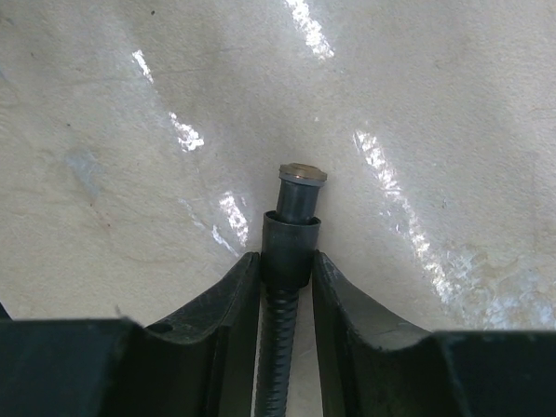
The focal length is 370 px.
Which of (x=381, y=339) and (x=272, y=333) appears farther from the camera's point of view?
(x=272, y=333)

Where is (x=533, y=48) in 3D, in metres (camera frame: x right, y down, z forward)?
(0.094, -0.059, 0.131)

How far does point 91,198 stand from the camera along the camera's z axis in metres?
0.15

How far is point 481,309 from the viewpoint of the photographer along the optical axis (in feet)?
0.49

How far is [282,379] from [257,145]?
95 mm

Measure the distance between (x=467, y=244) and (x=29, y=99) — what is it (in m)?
0.19

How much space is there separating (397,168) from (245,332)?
8.9 centimetres

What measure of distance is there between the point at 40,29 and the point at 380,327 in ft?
0.54

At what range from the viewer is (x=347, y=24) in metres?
0.14

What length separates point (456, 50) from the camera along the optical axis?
5.27 inches

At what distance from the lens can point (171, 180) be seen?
0.496 feet

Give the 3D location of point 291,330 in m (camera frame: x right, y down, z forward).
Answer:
(0.006, 0.049, 0.146)

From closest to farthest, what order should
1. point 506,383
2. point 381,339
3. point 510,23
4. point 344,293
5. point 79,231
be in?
point 506,383 → point 381,339 → point 344,293 → point 510,23 → point 79,231

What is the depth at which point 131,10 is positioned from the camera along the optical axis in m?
0.14

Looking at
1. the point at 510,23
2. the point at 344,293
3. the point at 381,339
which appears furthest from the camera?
the point at 510,23

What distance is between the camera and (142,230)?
0.511 feet

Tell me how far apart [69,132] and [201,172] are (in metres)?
0.06

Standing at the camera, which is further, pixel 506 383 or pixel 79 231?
pixel 79 231

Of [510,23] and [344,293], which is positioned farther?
[510,23]

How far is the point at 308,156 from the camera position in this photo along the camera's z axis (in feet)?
0.47

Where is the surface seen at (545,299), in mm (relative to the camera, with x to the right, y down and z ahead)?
(111, 38, 146)

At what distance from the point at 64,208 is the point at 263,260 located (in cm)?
8.9

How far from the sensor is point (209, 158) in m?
0.15
